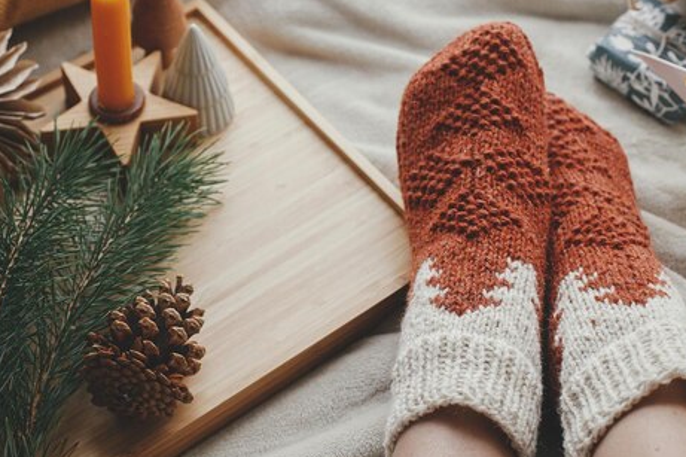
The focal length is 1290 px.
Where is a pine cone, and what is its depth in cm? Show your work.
Position in the image: (146, 353)
Opposite edges: (110, 410), (189, 285)
Span in the image = √((189 - 110)² + (410 - 285)²) = 148 px
Physical span ≈ 8.2 cm
Depth = focal length · physical span / span in the image = 1290 · 8.2 / 148 = 71.5 cm
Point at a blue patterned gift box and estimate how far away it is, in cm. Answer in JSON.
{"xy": [661, 43], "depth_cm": 89.5}
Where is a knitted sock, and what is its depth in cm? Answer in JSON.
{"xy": [475, 234], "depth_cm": 77.9}
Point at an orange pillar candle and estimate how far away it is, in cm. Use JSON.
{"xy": [112, 40], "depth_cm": 77.8}
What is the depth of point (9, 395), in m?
0.694
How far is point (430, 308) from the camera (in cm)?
74.7
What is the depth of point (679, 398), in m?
0.695
